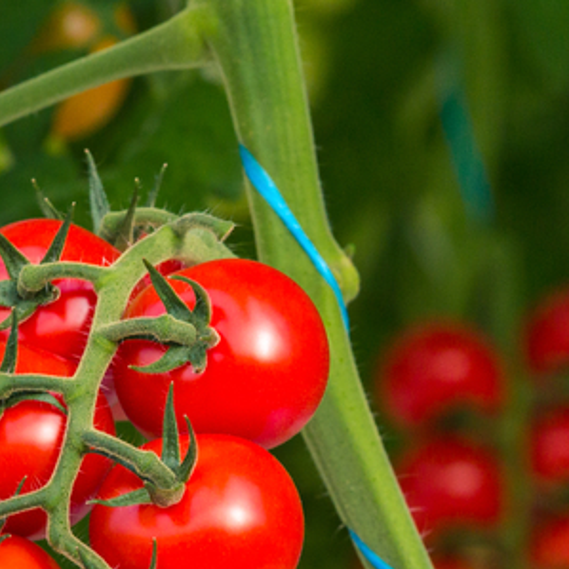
Tell me the distance from the viewpoint to the blue plastic tie at [292, 225]. Give it in mm. Roughly is fine.

~460 millimetres

what's the real distance the blue plastic tie at [292, 225] to the ripe red tomato at [240, 362]
Give it in mm. Roughly is fine.

~53 millimetres

How far is the ripe red tomato at [240, 362] from me, looking through this camera, in mm? Roughly is fine.

~421 millimetres

Distance of the bunch of red tomatoes at [191, 528] from the lens, in mm? Roughly is fine.

~414 millimetres

In this picture, how far from the camera is point [288, 185], in mm? Roughly is fine.

~464 millimetres

Determine the distance from the bunch of red tomatoes at [191, 528] to point [356, 486]. Give it in mm. Roughly is fine.

~59 millimetres

Does point [276, 77] lie beyond 200 millimetres of the camera? Write 1 for yes and 0 for no.

1

